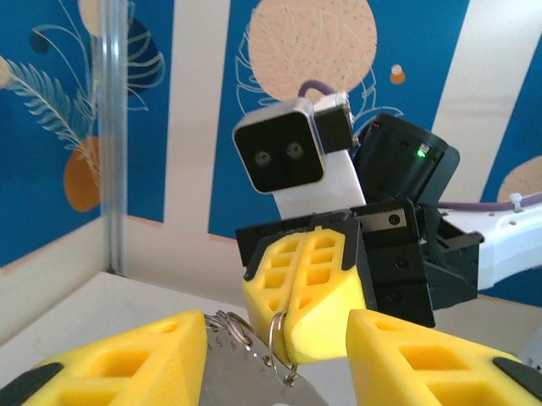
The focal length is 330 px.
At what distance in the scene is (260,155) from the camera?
0.603 feet

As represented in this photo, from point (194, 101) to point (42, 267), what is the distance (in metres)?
0.440

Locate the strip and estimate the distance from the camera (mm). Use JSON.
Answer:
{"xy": [241, 372], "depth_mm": 132}

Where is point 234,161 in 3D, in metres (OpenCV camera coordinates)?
(-0.080, -0.087, 0.718)

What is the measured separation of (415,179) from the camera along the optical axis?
0.241m

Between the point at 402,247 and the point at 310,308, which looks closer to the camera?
the point at 310,308

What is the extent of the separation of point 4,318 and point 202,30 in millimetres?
633

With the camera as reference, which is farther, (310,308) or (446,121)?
(446,121)

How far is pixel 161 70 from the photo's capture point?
68.8 cm

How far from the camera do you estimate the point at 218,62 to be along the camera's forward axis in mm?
661

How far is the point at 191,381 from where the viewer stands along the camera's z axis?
0.080 metres

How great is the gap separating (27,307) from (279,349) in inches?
27.17

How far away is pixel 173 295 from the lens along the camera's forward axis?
748 mm

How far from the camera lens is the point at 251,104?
26.52 inches

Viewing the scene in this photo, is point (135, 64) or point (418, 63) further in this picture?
point (135, 64)

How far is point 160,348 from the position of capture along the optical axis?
0.071 metres

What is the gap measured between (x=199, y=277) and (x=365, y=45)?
627mm

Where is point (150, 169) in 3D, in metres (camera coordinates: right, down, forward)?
(-0.278, -0.075, 0.762)
